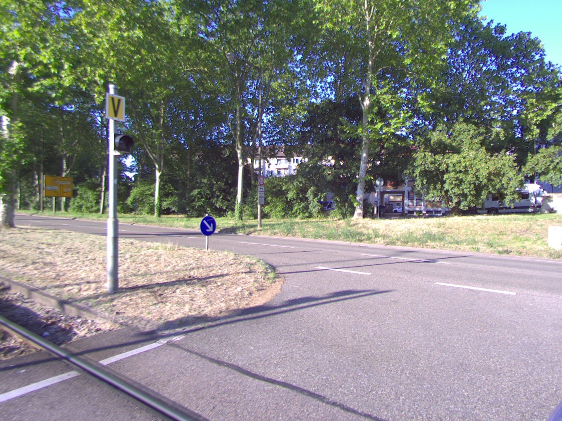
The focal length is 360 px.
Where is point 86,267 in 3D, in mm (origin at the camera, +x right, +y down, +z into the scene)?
(-4277, 1194, 8125)

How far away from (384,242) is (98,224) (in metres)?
20.8

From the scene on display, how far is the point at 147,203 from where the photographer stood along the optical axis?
43.7m

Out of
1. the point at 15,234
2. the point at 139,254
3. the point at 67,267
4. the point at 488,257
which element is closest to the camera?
the point at 67,267

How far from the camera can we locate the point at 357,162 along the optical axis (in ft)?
85.4

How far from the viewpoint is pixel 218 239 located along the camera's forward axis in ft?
55.2

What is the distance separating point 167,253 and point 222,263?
255 cm

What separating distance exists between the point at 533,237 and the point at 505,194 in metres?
11.0

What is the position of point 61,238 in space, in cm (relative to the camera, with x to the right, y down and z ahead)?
(-795, 97, 1346)

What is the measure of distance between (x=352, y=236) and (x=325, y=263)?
818 centimetres

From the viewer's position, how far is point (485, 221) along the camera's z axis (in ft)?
57.5

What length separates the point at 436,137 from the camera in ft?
73.6

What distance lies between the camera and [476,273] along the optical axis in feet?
28.6

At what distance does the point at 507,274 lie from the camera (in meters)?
8.56

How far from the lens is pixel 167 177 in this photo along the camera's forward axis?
44.2m

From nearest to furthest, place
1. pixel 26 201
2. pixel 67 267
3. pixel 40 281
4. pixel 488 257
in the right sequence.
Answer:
pixel 40 281, pixel 67 267, pixel 488 257, pixel 26 201

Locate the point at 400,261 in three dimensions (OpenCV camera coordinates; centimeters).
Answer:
(360, 146, 1060)

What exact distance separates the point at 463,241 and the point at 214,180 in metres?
27.8

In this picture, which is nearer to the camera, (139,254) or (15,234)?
(139,254)

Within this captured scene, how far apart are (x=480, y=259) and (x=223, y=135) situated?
33155 millimetres

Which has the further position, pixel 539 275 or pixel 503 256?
pixel 503 256

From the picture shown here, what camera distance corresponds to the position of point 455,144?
950 inches

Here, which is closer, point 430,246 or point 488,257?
point 488,257
